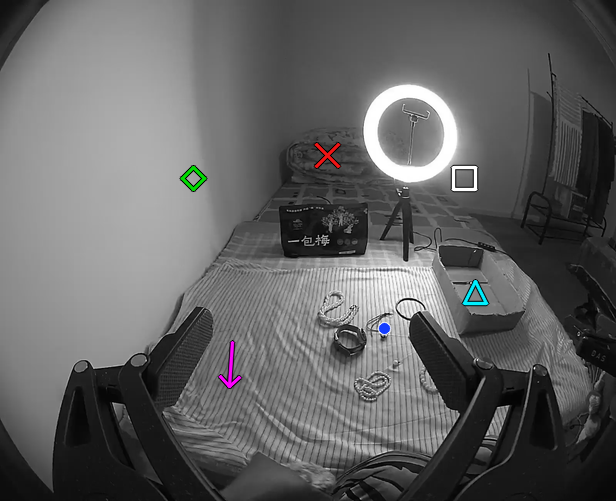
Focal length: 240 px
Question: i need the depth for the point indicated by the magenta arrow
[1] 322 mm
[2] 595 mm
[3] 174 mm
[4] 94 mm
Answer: [1]

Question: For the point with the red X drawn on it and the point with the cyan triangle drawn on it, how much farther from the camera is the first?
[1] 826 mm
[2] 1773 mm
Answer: [1]

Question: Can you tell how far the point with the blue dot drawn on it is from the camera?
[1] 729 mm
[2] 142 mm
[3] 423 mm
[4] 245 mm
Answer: [3]

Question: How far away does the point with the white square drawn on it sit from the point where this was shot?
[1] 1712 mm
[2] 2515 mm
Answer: [1]

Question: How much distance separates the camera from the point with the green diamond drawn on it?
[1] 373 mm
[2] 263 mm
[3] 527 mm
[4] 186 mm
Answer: [3]

